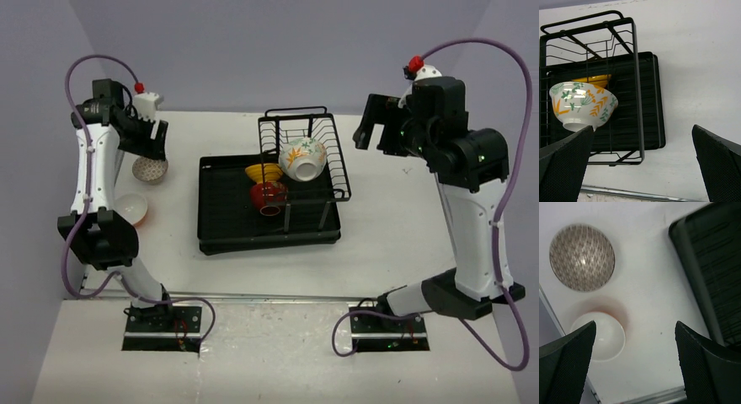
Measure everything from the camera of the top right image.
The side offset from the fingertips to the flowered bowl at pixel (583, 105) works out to 0.092m to the left.
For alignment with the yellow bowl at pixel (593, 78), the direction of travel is left.
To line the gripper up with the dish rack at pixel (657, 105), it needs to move 0.044m to the right.
